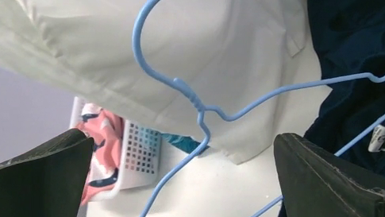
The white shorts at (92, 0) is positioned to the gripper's left.
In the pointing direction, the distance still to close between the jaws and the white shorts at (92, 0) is 16.1 centimetres.
